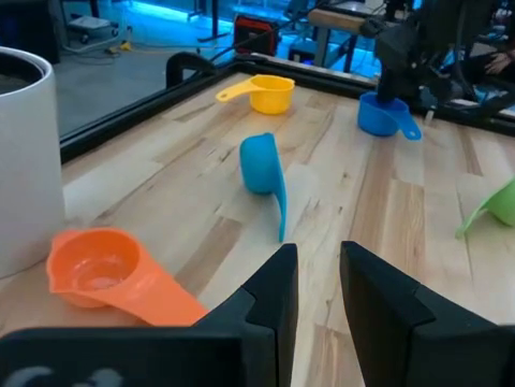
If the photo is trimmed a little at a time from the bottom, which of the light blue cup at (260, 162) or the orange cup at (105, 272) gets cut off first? the orange cup
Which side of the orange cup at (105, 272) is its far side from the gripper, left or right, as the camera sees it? left
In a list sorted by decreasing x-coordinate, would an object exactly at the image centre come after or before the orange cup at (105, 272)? before
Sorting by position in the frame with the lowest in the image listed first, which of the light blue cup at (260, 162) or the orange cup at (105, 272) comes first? the orange cup
